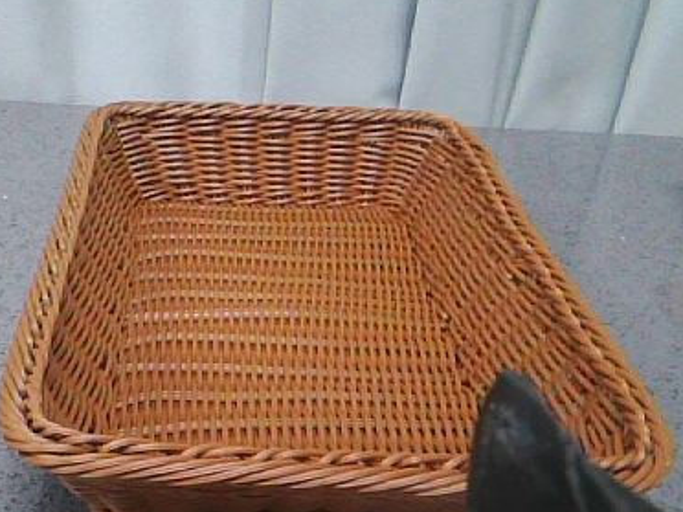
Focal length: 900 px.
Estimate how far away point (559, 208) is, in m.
0.644
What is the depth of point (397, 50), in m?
0.740
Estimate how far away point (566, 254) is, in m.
0.582
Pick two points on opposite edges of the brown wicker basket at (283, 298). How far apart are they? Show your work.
Real span: about 24.3 cm
Edges: (18, 320), (595, 317)
Span in the image = sqrt((595 - 18)^2 + (320 - 317)^2) = 577 px
